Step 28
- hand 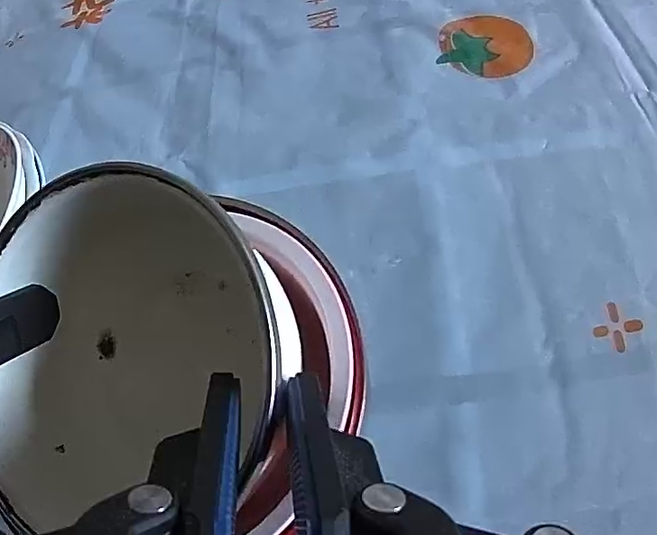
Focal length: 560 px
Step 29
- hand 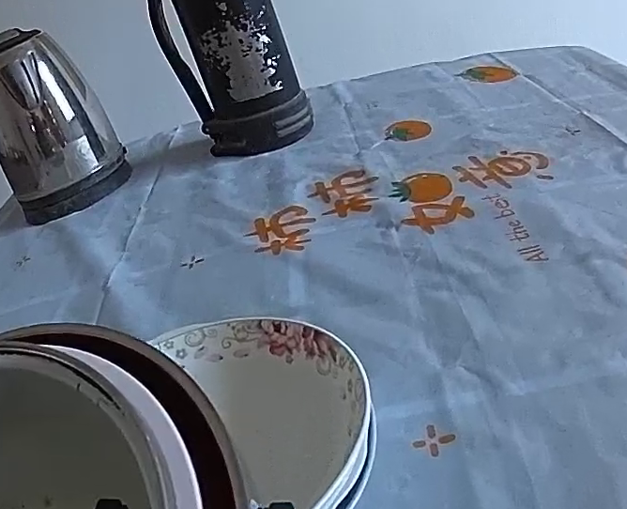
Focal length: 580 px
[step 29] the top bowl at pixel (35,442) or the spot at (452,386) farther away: The spot at (452,386)
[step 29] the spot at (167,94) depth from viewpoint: 1.93 metres
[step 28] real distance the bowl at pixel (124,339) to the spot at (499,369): 0.13 metres
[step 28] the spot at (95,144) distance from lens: 0.30 metres
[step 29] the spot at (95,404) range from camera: 0.11 metres
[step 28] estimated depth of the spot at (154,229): 0.15 metres
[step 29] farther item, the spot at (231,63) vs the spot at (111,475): The spot at (231,63)
